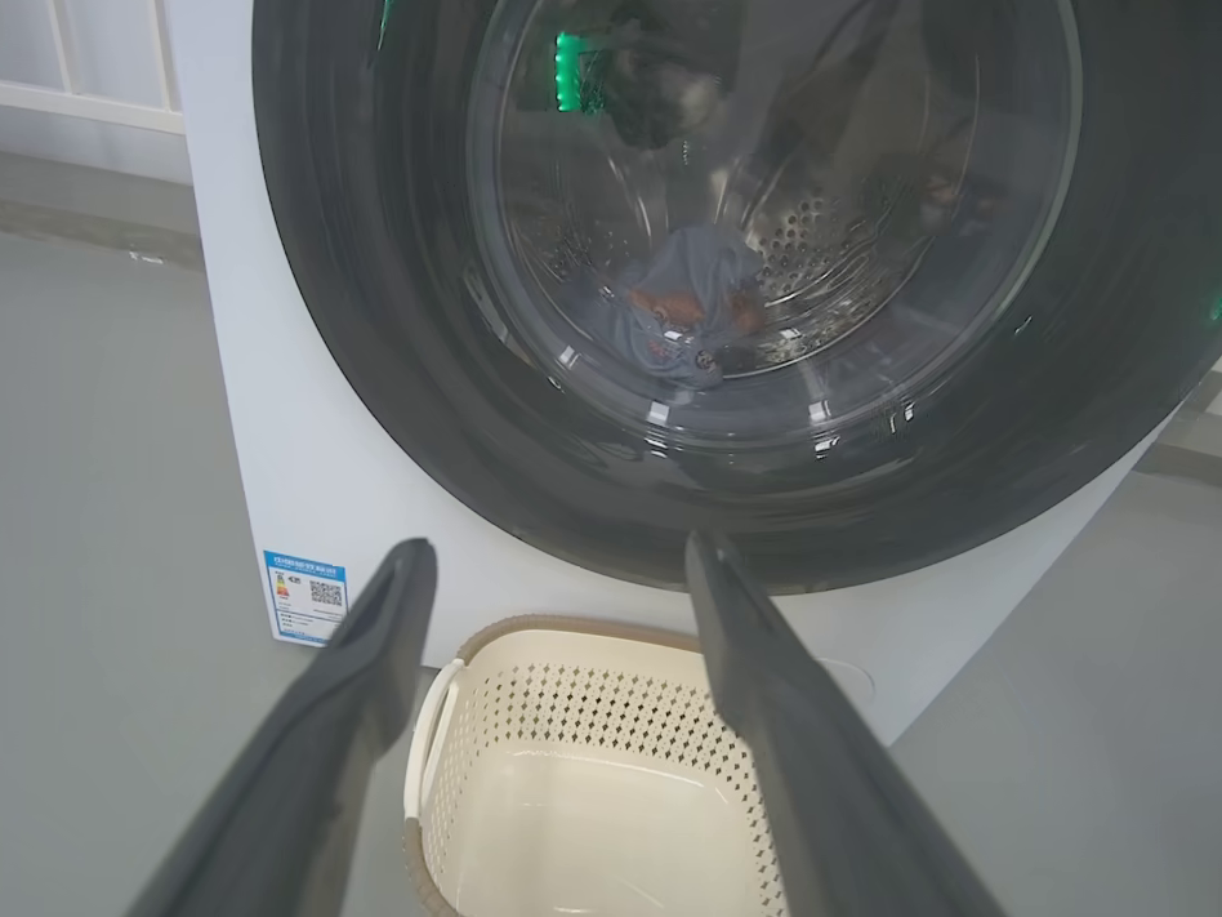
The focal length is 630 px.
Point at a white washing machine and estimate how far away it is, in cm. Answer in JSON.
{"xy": [944, 164], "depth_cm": 30.3}
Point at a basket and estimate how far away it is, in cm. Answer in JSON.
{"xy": [583, 805], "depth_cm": 51.2}
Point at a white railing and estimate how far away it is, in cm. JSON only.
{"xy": [135, 119], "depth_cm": 99.9}
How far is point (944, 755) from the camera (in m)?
0.575
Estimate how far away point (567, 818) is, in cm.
50.2
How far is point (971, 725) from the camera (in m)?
0.606
